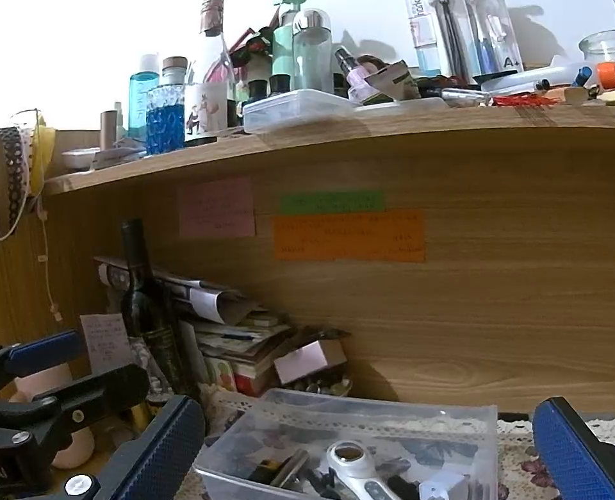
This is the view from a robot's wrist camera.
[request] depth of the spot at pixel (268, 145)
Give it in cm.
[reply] 29.3 centimetres
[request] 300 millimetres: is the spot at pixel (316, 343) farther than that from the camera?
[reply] yes
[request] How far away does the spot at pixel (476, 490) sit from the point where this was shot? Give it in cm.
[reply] 30.9 centimetres
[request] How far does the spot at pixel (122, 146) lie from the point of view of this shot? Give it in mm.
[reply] 425 millimetres
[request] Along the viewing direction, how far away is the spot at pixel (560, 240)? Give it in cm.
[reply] 39.4 centimetres
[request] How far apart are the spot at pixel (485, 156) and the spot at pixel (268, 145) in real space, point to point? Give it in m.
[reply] 0.267 metres
